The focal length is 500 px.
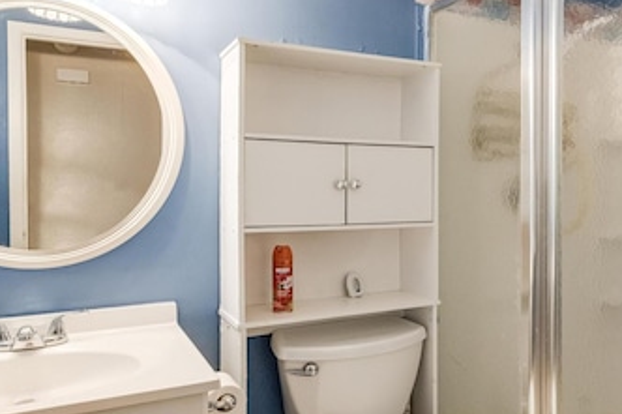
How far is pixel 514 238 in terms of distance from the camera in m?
1.60

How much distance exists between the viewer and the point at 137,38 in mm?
1348

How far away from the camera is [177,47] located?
142 centimetres

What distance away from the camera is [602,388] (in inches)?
61.6

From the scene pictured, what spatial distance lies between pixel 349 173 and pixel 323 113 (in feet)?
0.92

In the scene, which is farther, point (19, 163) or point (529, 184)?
point (529, 184)

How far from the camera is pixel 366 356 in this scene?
1483 mm

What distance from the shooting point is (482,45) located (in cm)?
171

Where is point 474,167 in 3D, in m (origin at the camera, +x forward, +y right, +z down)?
(1.75, 0.55, -0.14)

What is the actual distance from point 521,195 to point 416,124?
40 centimetres

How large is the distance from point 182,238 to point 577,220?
117 cm

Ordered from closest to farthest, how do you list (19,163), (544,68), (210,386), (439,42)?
1. (210,386)
2. (19,163)
3. (544,68)
4. (439,42)

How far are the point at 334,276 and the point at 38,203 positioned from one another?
0.94 metres

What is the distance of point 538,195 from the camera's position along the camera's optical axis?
1.51m

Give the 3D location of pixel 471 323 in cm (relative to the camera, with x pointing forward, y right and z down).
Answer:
(178, 54, 40)

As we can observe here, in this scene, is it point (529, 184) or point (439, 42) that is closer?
point (529, 184)

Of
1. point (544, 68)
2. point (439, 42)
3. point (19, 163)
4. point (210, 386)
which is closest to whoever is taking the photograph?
point (210, 386)

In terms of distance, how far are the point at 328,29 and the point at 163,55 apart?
0.58 m

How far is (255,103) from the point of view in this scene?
1.54 metres

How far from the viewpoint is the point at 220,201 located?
4.91ft

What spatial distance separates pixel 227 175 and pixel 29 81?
23.0 inches

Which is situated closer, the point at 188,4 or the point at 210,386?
the point at 210,386

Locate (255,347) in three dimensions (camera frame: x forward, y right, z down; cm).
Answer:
(161, -18, 45)
